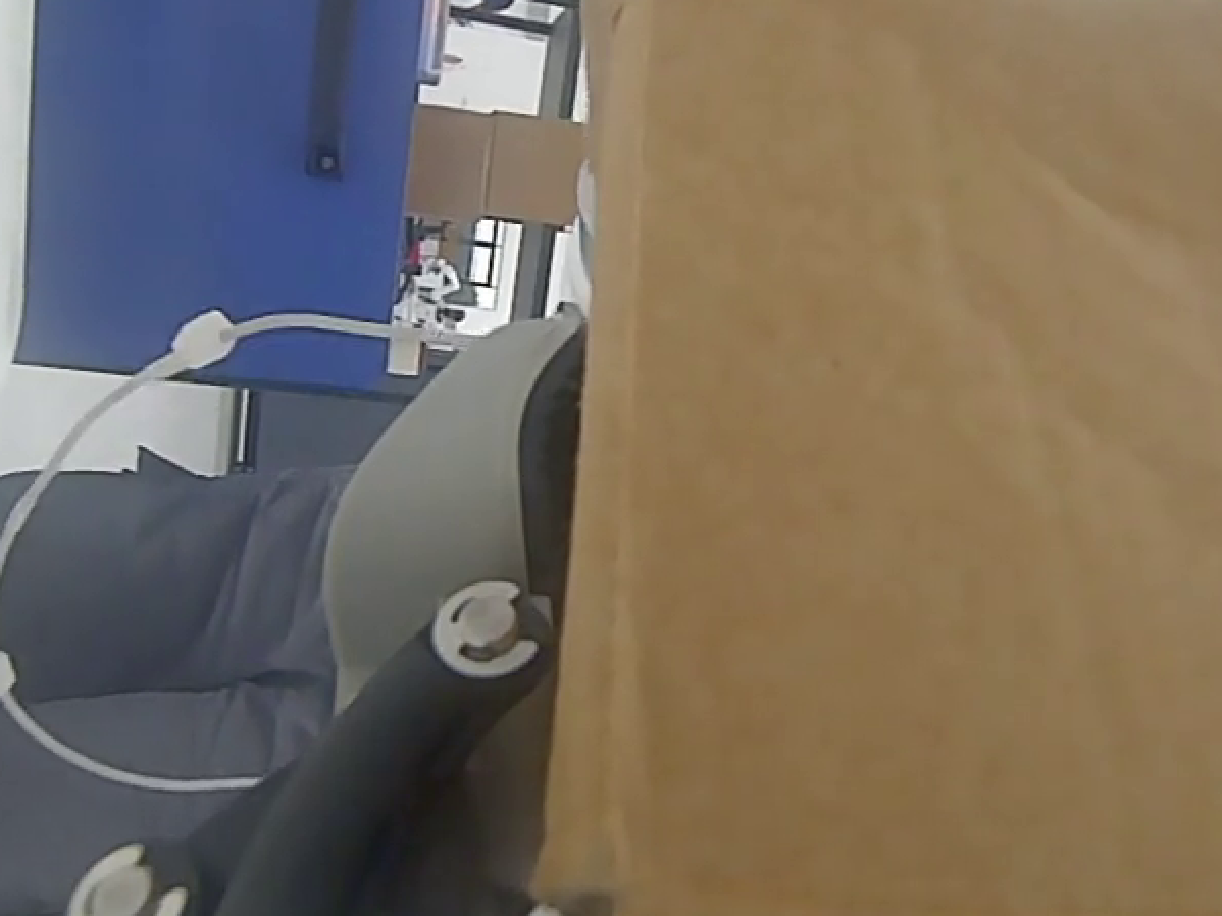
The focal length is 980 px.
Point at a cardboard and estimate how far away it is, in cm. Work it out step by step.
Location: (515, 168)
Edge pixels: (490, 217), (501, 113)
Span in pixels = √((501 − 490)² + (217 − 113)²) = 105 px
Physical span ≈ 7.9 cm
Distance = focal length × physical span ÷ span in pixels = 980 × 7.9 ÷ 105 = 73.7 cm
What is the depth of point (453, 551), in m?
0.107
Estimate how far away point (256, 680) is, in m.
0.721
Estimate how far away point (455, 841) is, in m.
0.079
